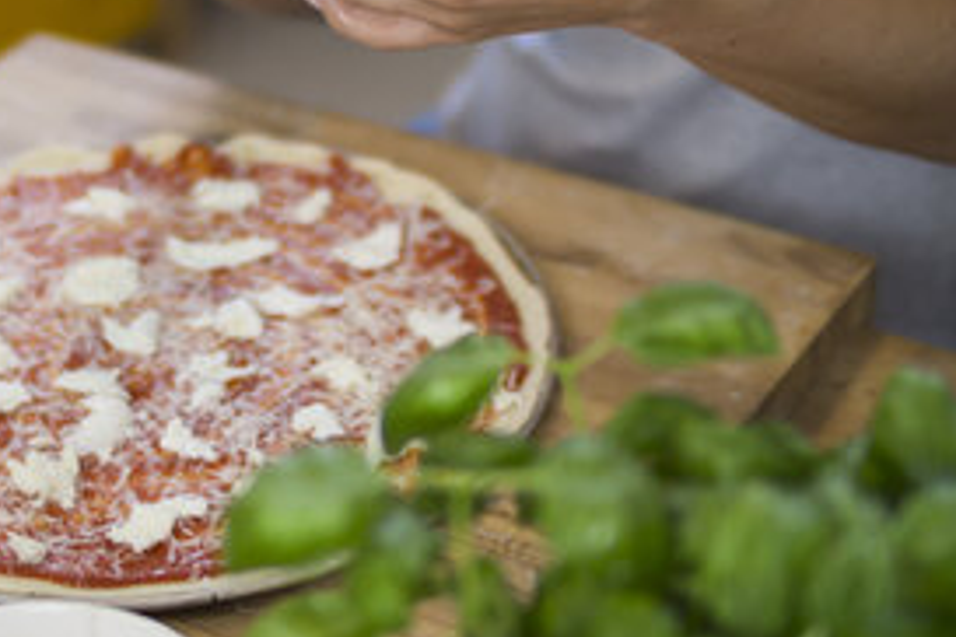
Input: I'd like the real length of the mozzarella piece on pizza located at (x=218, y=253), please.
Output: Around 1.9 in long.
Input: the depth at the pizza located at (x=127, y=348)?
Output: Looks like 41.5 in.
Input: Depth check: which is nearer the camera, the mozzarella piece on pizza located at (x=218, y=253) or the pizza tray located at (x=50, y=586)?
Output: It's the pizza tray.
